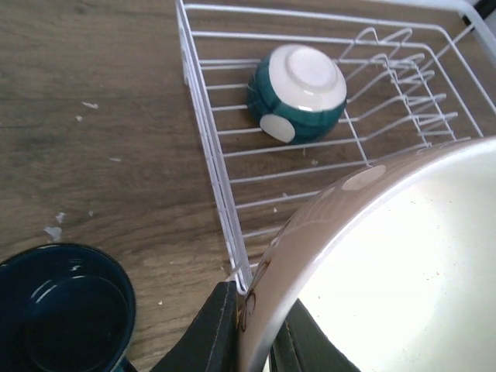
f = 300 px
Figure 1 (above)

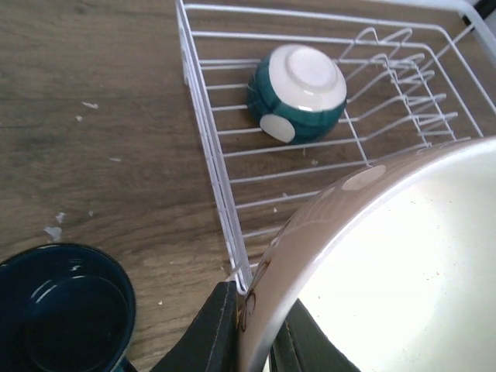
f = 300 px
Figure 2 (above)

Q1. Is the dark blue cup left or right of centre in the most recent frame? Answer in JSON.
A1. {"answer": "left"}

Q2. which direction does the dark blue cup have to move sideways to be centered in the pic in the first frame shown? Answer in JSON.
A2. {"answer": "right"}

